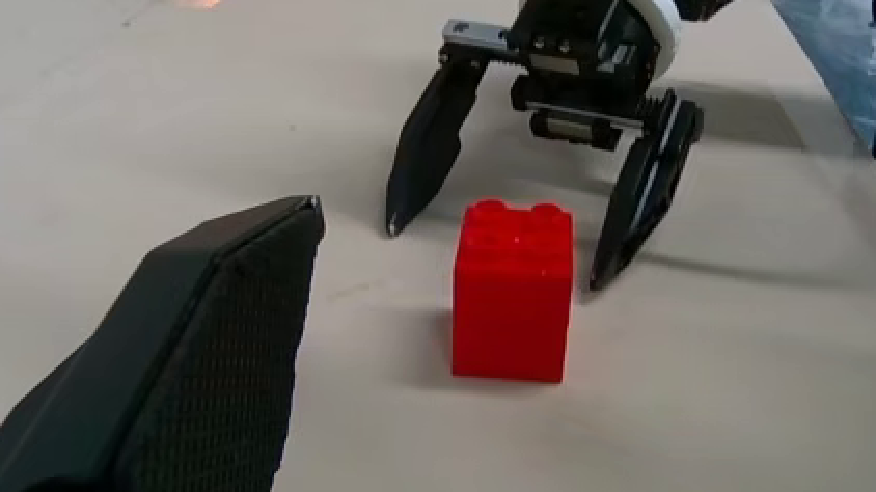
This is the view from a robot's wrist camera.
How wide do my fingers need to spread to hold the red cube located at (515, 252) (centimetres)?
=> 3.0
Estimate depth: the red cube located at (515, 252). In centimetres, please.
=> 21.2
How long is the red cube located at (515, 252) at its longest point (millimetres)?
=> 46
